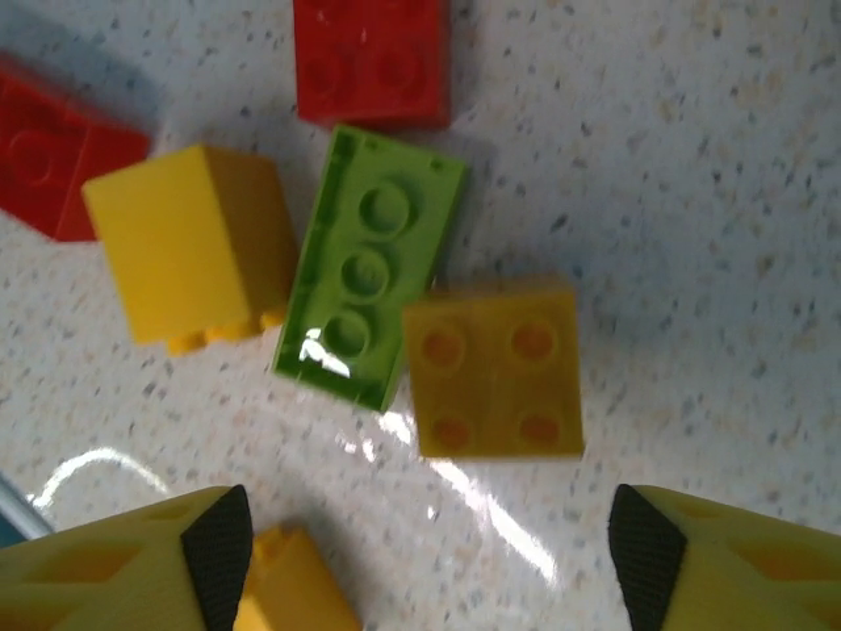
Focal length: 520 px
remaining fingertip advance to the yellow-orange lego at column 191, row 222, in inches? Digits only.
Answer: 1.5
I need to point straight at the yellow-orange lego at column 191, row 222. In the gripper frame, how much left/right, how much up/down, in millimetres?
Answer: left 51; up 43
